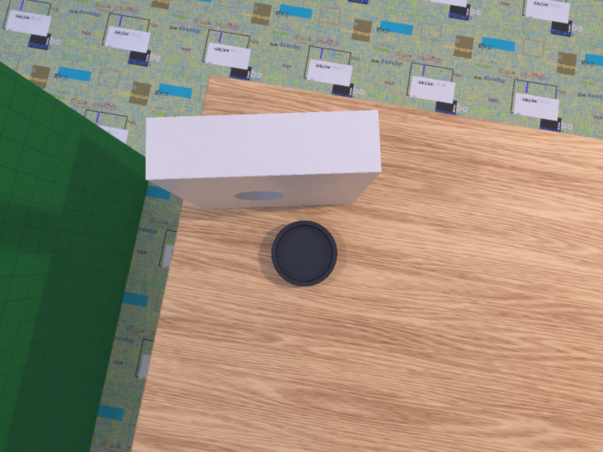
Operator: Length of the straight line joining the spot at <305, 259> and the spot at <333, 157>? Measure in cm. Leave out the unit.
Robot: 17.4
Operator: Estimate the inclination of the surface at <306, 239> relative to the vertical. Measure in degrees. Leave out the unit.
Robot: 90
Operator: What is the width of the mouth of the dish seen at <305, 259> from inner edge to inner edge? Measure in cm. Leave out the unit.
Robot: 6.6
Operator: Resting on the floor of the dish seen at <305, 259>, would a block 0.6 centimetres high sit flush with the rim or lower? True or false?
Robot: true
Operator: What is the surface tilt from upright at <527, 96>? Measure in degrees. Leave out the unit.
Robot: 90
